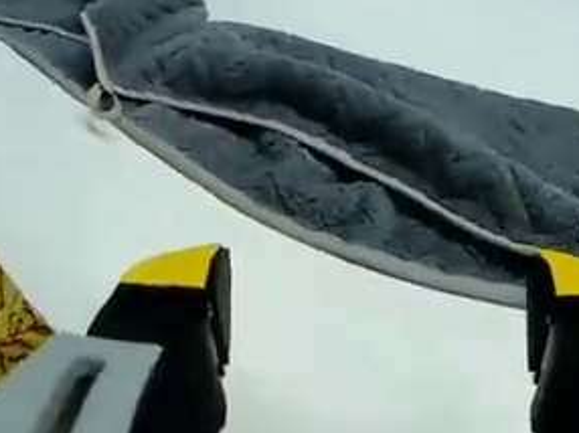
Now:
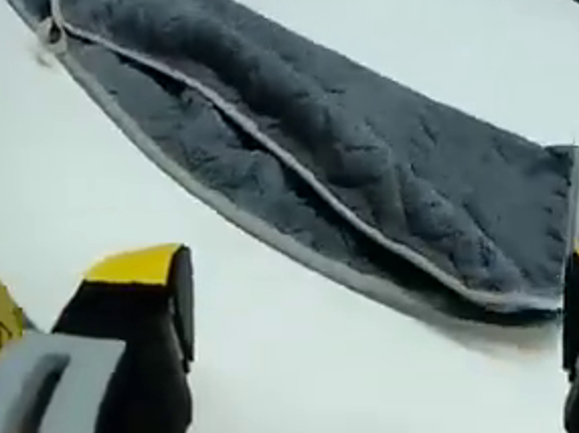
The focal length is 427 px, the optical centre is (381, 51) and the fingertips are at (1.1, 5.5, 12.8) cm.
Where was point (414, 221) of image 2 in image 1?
[538, 220]
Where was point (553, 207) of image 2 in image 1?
out of view
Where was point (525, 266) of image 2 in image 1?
out of view
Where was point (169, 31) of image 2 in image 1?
[234, 76]
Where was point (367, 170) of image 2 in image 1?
[478, 179]
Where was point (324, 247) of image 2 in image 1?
[452, 266]
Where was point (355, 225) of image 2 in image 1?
[479, 236]
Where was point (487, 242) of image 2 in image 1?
out of view
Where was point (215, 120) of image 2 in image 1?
[305, 158]
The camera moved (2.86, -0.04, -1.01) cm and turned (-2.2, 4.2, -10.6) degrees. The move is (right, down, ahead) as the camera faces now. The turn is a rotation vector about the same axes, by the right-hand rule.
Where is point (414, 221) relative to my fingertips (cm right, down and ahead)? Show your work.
Same point in image 1: (538, 220)
Lens distortion: too large to triangulate
Estimated depth ≈ 19.6 cm
Right of the camera ≈ 1.6 cm
Down from the camera ≈ 8.3 cm
From the fingertips = (right, down, depth) − fingertips = (1.6, 8.3, 19.6) − (1.1, 5.5, 12.8) = (0.5, 2.8, 6.8) cm
Between the fingers? no
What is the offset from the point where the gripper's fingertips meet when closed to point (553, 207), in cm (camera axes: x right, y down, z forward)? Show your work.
Same point in image 1: out of view, so can't triangulate
Estimated depth ≈ 24.9 cm
Right of the camera ≈ 11.2 cm
Down from the camera ≈ 10.2 cm
From the fingertips = (right, down, depth) − fingertips = (11.2, 10.2, 24.9) − (1.1, 5.5, 12.8) = (10.1, 4.7, 12.1) cm
Between the fingers? no
